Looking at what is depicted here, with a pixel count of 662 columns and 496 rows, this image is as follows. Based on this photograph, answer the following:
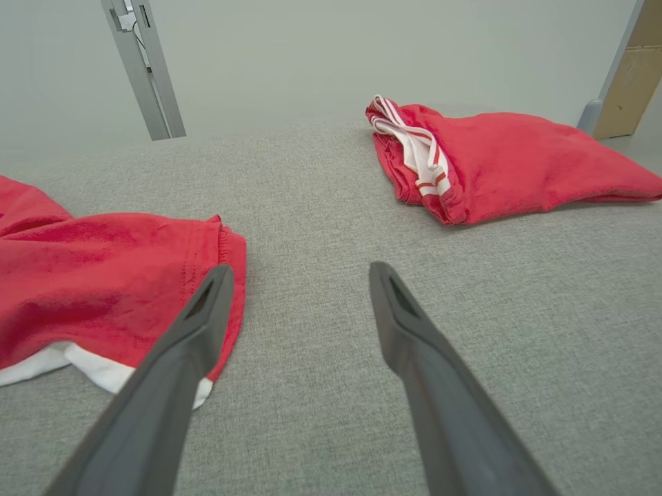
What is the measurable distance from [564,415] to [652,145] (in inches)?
60.87

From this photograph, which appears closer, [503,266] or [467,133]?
[503,266]

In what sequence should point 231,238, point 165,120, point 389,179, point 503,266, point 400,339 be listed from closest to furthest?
point 400,339, point 231,238, point 503,266, point 389,179, point 165,120

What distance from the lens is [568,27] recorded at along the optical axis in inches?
28.95

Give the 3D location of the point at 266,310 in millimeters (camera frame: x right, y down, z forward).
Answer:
(-38, 37, 198)

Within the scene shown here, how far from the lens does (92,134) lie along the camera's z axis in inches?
25.78

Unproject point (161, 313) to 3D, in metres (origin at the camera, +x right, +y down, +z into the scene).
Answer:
(-0.091, 0.035, 0.173)

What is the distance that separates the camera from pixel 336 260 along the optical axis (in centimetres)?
22.8

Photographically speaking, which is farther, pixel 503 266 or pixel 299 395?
pixel 503 266

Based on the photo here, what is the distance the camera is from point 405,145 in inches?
12.22

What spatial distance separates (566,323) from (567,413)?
0.05m

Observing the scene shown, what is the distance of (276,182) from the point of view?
301 millimetres

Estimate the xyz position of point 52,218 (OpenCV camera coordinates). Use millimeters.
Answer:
(-198, -21, 217)

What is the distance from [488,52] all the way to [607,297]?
69.3cm

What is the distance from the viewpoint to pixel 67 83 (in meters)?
0.59

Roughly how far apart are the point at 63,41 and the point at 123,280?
2.184ft

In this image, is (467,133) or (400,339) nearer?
(400,339)

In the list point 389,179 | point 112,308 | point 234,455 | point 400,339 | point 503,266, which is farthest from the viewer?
point 389,179

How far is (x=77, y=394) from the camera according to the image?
0.16 meters

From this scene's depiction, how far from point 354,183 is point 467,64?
60.8 cm

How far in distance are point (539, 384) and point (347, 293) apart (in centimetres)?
10.5

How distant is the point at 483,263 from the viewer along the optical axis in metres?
0.23

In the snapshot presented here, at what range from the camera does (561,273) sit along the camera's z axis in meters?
0.23
